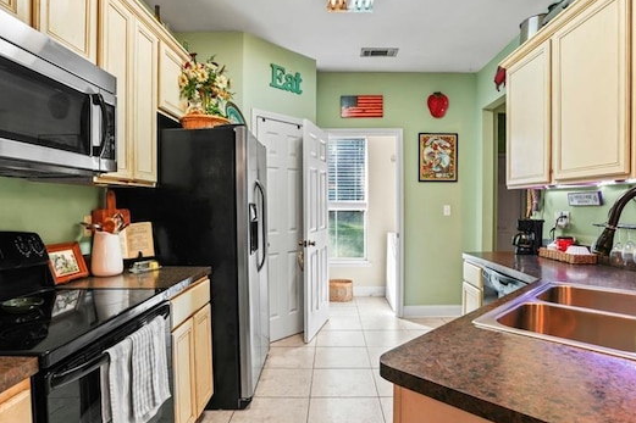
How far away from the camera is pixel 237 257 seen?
2.25m

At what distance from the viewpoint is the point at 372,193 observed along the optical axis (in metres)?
5.19

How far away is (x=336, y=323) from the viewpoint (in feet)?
12.8

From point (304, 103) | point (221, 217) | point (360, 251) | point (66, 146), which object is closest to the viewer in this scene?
point (66, 146)

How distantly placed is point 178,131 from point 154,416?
156cm

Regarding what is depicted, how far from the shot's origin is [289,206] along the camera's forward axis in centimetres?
349

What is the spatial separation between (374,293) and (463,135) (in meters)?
2.43

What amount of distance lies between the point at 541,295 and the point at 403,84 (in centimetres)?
321

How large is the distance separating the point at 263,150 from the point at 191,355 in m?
1.52

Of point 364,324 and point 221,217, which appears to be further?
point 364,324

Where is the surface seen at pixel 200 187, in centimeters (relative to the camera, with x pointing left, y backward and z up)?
(71, -228, 15)

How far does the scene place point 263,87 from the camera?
3331mm

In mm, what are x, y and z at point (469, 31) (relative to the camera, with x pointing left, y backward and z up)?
(-1310, -3122, 1558)

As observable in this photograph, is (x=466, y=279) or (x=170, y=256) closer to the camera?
(x=170, y=256)

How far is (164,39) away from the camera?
7.68 ft

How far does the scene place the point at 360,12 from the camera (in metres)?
2.84

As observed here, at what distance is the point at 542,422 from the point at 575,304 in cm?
125

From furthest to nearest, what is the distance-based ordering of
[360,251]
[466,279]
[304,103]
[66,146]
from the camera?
[360,251], [304,103], [466,279], [66,146]

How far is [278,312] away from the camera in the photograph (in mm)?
3417

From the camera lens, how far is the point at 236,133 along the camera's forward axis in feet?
7.31

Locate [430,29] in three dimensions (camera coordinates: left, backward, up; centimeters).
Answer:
(-97, -311, 156)

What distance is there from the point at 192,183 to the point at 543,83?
88.7 inches
